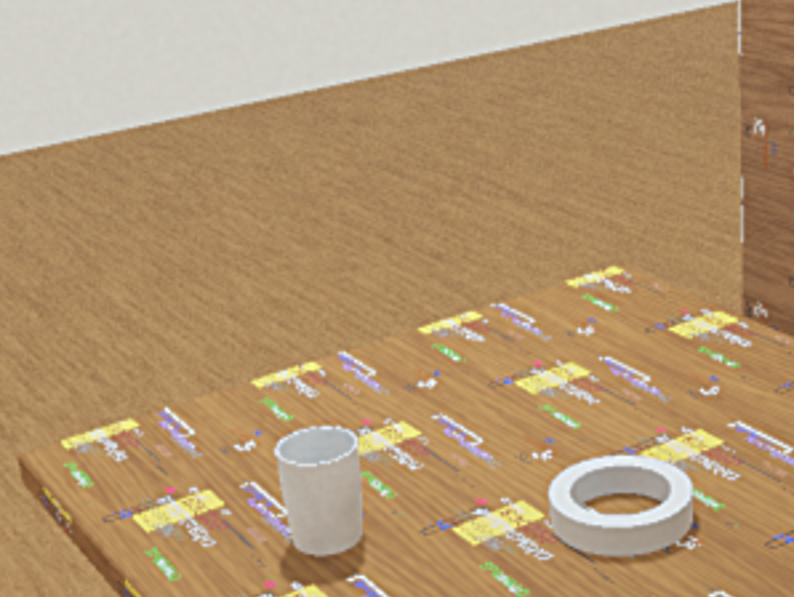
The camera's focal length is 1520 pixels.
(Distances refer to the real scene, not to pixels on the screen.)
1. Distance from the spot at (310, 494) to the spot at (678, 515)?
263 millimeters.
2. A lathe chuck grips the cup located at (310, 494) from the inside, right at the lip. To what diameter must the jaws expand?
56 millimeters.
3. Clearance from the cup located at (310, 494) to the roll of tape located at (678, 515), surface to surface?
138 millimeters.
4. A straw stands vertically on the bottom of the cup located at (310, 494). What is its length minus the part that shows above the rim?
68 millimeters.
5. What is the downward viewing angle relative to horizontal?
22°.
